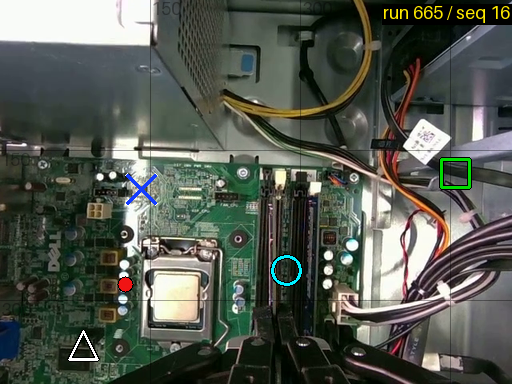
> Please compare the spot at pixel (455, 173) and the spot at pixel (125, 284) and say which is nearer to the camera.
The spot at pixel (455, 173)
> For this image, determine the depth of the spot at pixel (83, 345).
20 cm
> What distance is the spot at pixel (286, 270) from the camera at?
19 cm
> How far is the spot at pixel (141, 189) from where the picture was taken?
21 cm
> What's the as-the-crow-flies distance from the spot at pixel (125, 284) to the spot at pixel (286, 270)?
10 cm
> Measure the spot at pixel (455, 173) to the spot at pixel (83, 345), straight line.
23 cm
